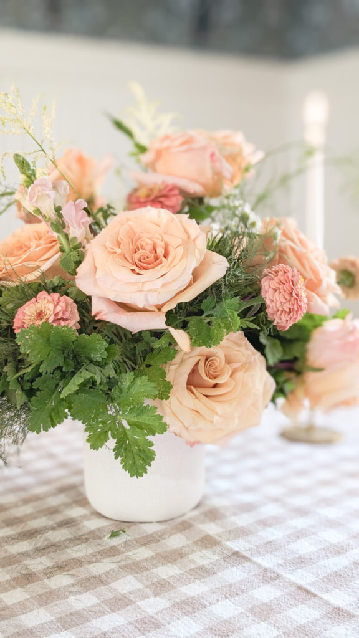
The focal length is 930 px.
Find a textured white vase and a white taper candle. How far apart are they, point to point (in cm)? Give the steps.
Textured white vase: at (150, 488), depth ~ 85.0 cm
White taper candle: at (315, 163), depth ~ 118.2 cm
Difference in the image plane ~ 40.4 cm
Depth difference = 118.2 - 85.0 = 33.2 cm
Distance = sqrt(difference in the image plane**2 + depth difference**2) = sqrt(40.4**2 + 33.2**2) = 52.3 cm
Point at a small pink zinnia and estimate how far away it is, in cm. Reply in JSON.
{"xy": [283, 295], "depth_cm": 76.1}
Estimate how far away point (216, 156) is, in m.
0.913
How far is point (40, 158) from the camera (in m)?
0.791
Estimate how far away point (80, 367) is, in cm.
77.1
